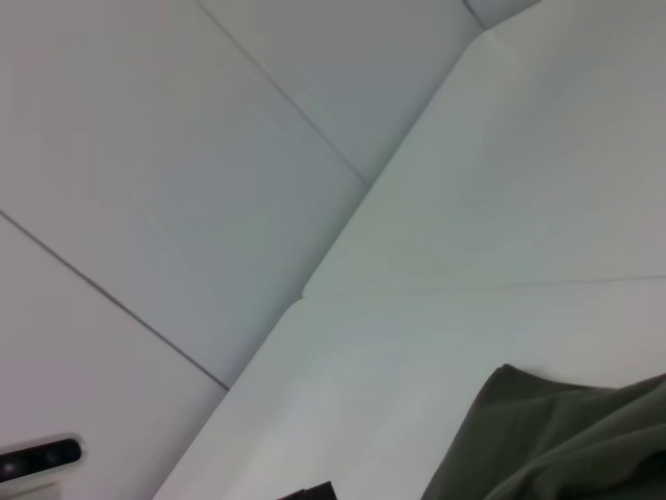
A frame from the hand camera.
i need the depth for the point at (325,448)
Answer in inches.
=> Somewhere near 23.3 inches.
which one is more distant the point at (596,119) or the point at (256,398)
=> The point at (256,398) is further away.
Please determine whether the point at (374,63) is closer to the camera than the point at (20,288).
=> no
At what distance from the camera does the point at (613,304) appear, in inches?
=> Depth: 17.7 inches.
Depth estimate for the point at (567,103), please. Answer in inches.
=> The camera is 28.0 inches from the point at (567,103).
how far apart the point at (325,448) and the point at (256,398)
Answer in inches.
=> The distance is about 7.9 inches.
